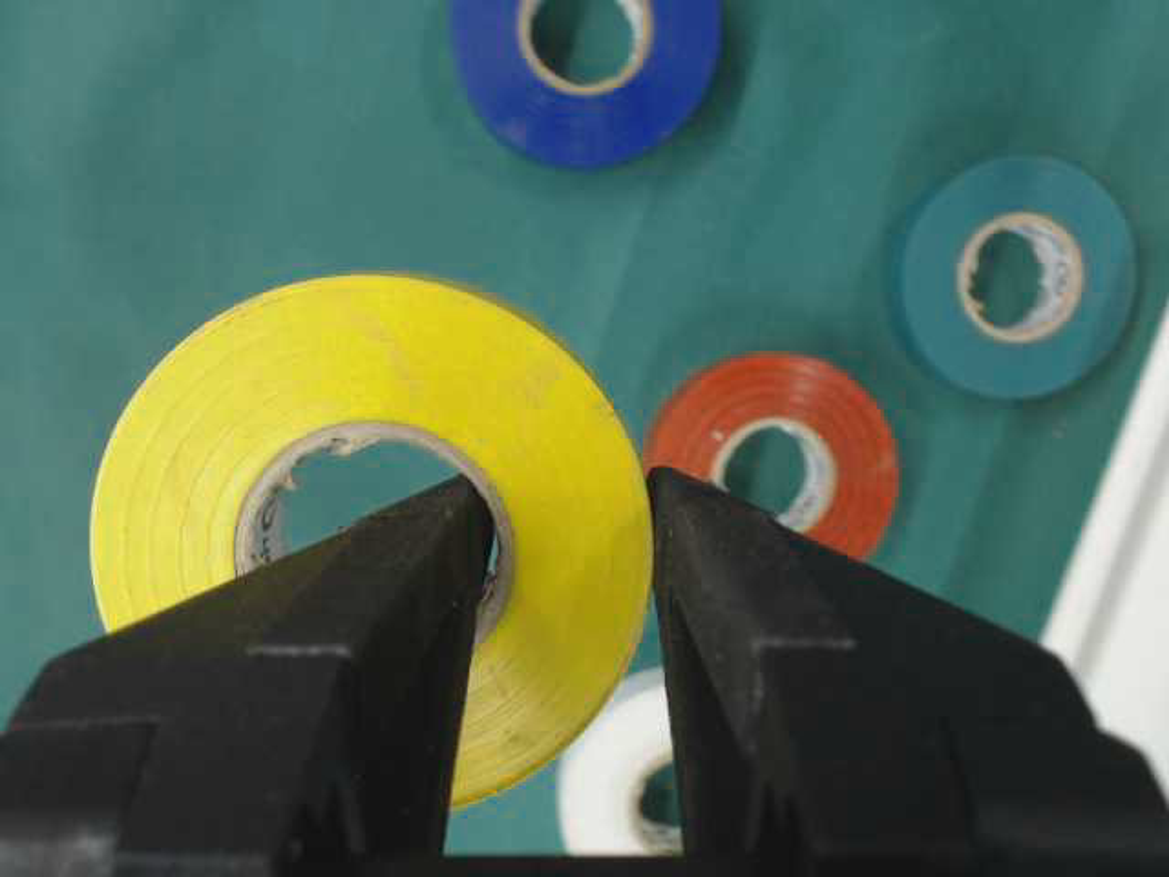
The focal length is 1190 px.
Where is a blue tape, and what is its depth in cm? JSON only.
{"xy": [1053, 190], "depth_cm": 33.0}
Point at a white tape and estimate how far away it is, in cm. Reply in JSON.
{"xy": [607, 768], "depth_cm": 34.9}
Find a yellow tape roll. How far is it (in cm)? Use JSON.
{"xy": [326, 364], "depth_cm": 13.5}
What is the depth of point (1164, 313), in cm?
35.5
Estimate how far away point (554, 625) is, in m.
0.14
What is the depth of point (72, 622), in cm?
34.8
